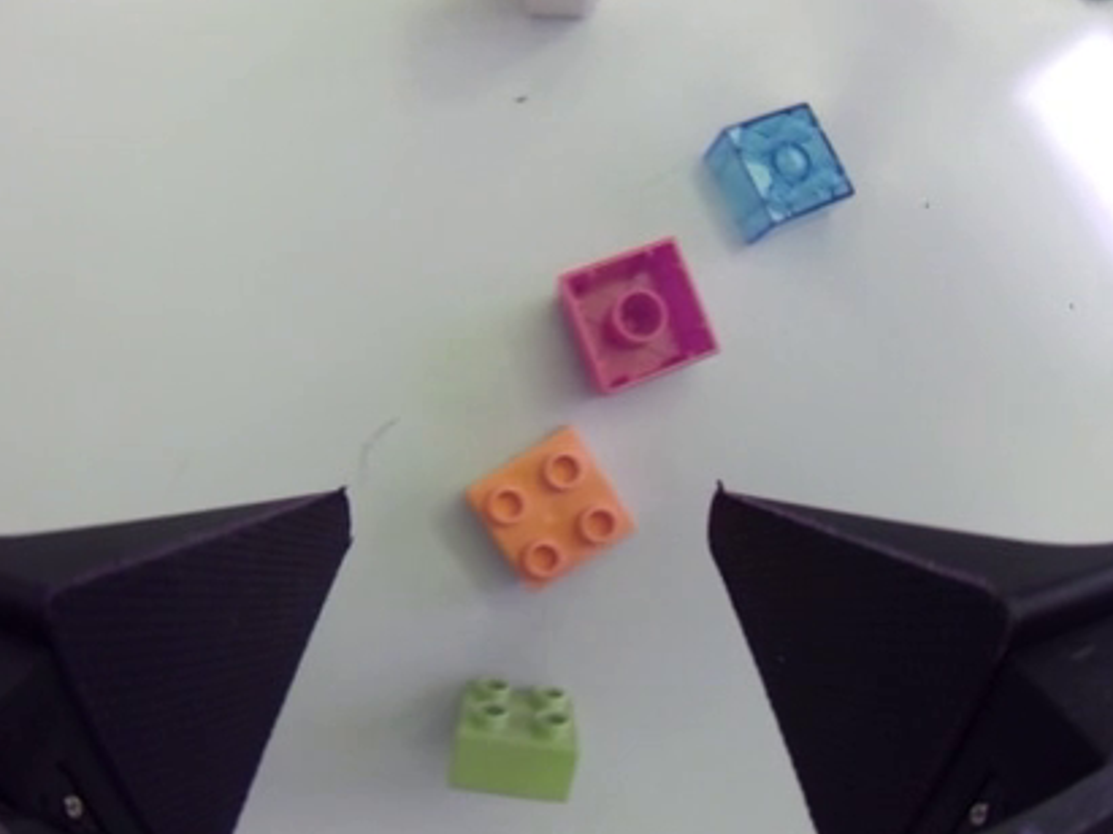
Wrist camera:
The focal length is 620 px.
Sliding the red small brick seen at (637, 315) over to the orange small brick seen at (551, 502) would move it in the image in this vertical direction: down.
Sliding the lime small brick seen at (518, 735) over to the orange small brick seen at (551, 502) would move it in the image in this vertical direction: up.
